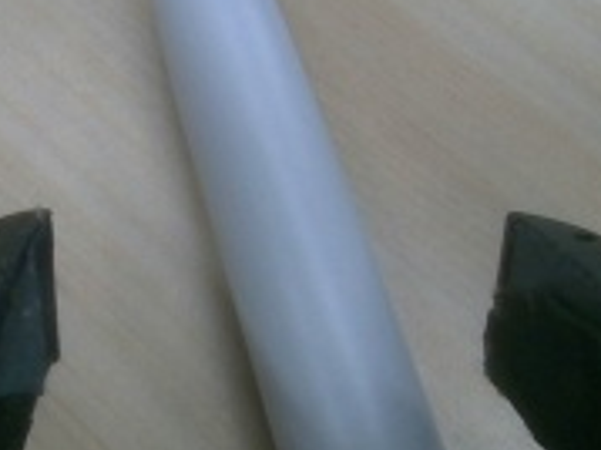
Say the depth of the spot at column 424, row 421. 0.104m
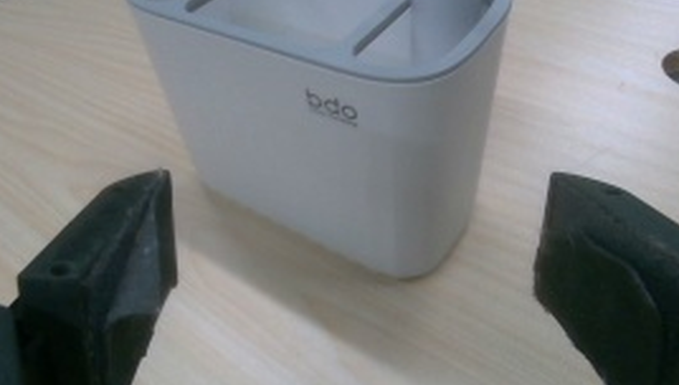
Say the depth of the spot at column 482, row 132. 0.224m
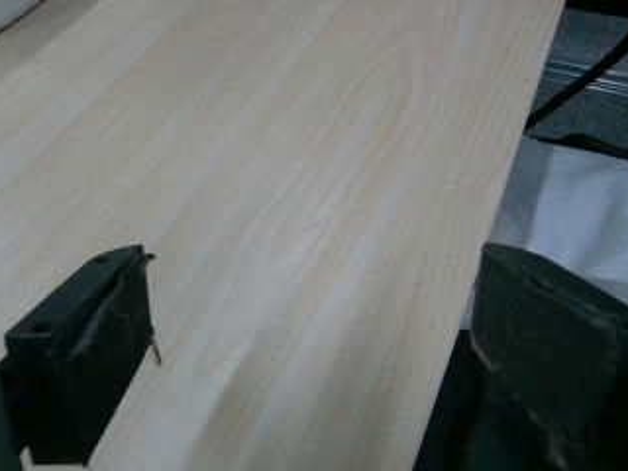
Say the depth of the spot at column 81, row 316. 0.068m
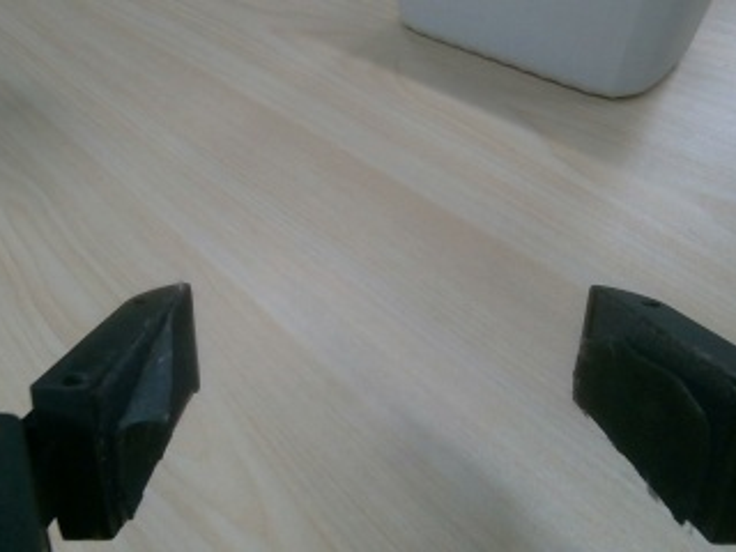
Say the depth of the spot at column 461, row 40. 0.263m
